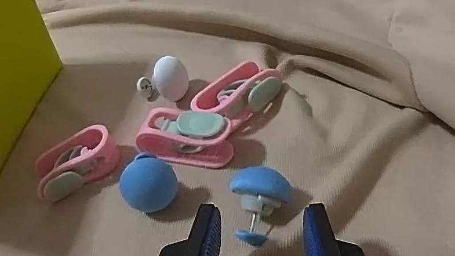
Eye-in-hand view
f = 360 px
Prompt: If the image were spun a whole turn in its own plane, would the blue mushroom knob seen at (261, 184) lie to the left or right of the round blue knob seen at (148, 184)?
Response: right

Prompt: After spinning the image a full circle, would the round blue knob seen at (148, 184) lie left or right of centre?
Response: left

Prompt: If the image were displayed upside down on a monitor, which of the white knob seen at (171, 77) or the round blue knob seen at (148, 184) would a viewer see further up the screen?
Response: the round blue knob

